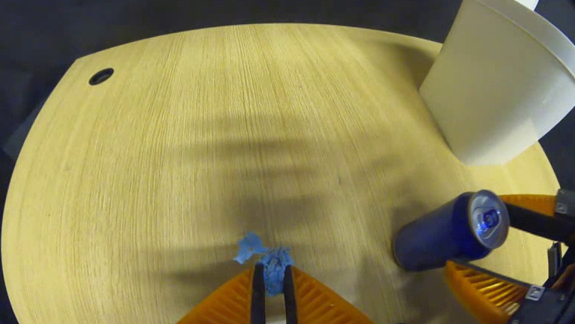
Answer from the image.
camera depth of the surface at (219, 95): 9.1 inches
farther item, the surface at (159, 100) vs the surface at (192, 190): the surface at (159, 100)
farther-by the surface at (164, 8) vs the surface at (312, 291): 4.6 inches
